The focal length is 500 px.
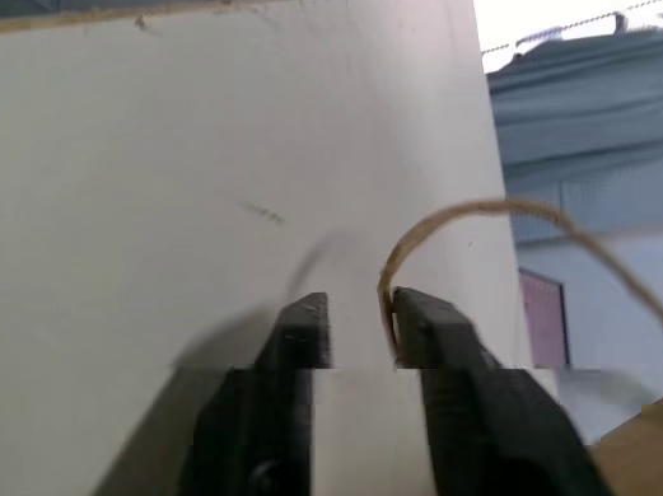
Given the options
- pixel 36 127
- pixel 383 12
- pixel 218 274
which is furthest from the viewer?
pixel 383 12

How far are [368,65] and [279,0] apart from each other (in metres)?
0.054

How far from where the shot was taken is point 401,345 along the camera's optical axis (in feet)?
0.358

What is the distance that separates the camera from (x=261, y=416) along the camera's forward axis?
0.071 meters

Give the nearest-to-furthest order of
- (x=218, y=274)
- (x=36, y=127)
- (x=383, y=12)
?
(x=36, y=127) → (x=218, y=274) → (x=383, y=12)

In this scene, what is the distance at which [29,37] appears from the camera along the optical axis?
7.0 cm

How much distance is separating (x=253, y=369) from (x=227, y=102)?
0.189ft

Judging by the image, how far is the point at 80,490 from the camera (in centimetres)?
6.7

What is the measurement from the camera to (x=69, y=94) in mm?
73

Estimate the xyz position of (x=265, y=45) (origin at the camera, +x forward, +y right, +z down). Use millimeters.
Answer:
(121, -16, -49)

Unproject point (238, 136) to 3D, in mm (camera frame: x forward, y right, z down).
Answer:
(108, -20, -24)

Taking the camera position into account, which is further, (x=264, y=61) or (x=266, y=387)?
(x=264, y=61)

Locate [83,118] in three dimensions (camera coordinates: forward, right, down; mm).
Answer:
(74, -37, -19)

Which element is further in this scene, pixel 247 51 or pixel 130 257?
pixel 247 51

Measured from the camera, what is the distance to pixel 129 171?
0.079 meters

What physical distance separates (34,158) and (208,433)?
44 mm

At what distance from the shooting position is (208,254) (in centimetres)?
9.4

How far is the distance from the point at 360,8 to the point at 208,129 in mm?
108

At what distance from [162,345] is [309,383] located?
0.026 metres

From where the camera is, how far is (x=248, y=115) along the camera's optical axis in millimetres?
113

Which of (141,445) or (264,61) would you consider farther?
(264,61)

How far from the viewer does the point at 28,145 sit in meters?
0.066

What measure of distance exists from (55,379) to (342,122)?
4.33 inches
